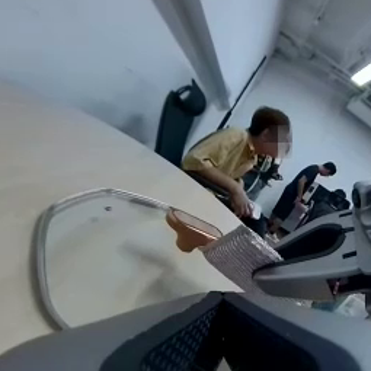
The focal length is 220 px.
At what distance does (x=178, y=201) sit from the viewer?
504mm

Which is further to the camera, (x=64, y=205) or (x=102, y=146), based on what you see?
(x=102, y=146)

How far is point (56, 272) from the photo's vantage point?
17.7cm

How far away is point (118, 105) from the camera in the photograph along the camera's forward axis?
129.3 cm

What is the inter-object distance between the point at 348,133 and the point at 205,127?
290.1 centimetres

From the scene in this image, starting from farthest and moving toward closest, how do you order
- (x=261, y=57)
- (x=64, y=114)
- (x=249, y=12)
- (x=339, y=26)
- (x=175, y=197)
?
(x=261, y=57) > (x=339, y=26) > (x=249, y=12) > (x=64, y=114) > (x=175, y=197)

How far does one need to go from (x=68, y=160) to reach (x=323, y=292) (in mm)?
414

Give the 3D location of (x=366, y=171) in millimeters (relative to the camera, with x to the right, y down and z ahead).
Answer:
(3596, -273, 3474)

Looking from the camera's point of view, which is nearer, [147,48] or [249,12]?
[147,48]

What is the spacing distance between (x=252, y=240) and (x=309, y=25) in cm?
374.7

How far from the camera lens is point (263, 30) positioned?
7.439 feet

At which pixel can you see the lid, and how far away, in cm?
(98, 249), 23.3 cm

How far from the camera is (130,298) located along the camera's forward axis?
0.195 metres

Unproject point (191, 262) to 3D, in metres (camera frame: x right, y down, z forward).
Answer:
(0.006, 0.111, 0.306)

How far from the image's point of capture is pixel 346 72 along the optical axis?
287.0cm

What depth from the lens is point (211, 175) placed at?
110.2 cm

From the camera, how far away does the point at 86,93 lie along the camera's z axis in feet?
3.296

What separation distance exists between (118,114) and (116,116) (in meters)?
0.024
